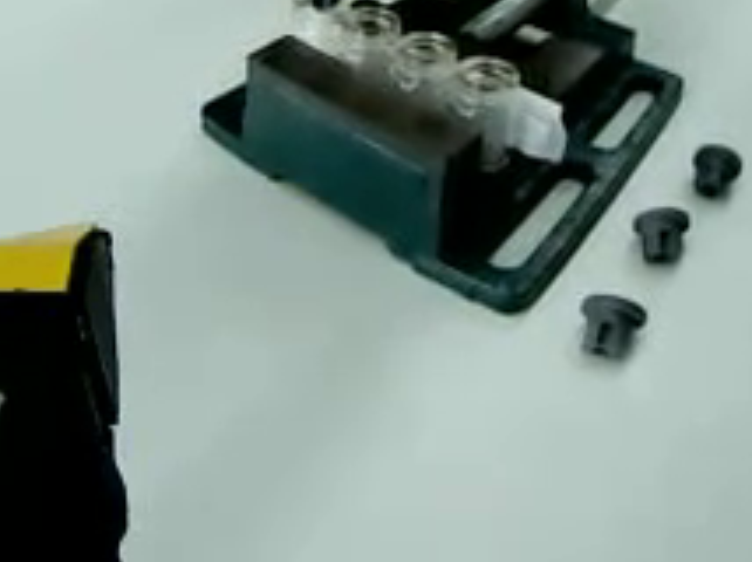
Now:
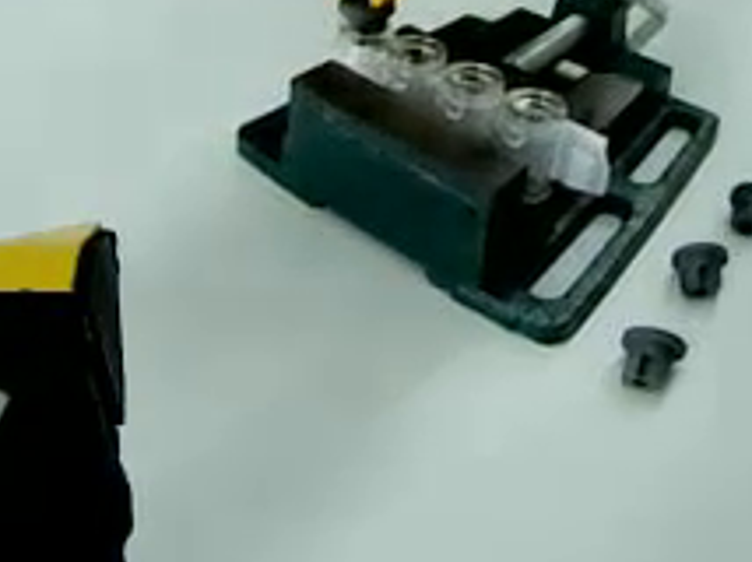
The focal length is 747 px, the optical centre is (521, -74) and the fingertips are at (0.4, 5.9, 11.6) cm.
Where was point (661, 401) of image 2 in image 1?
[623, 369]
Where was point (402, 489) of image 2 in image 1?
[369, 463]
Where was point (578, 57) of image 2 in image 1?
[539, 22]
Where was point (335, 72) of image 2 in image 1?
[291, 46]
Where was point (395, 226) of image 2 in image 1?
[354, 198]
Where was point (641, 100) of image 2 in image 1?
[602, 64]
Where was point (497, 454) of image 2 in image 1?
[461, 426]
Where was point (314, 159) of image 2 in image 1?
[273, 134]
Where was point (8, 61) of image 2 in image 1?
out of view
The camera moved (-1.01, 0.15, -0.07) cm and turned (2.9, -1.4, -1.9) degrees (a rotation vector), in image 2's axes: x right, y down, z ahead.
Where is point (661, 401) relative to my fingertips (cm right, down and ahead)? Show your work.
In image 1: (623, 369)
Lens distortion: too large to triangulate
Depth by eye ≈ 17.4 cm
Right of the camera ≈ 3.9 cm
Down from the camera ≈ 13.2 cm
Offset = (right, down, depth) - fingertips = (3.9, 13.2, 17.4) - (0.4, 5.9, 11.6) = (3.5, 7.3, 5.8) cm
Would the fingertips close on that exact spot? no
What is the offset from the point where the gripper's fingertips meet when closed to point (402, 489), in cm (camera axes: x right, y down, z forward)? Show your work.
In image 1: (369, 463)
Lens distortion: too large to triangulate
Depth by eye ≈ 13.8 cm
Right of the camera ≈ -2.8 cm
Down from the camera ≈ 13.4 cm
Offset = (right, down, depth) - fingertips = (-2.8, 13.4, 13.8) - (0.4, 5.9, 11.6) = (-3.2, 7.5, 2.2) cm
Would the fingertips close on that exact spot? no
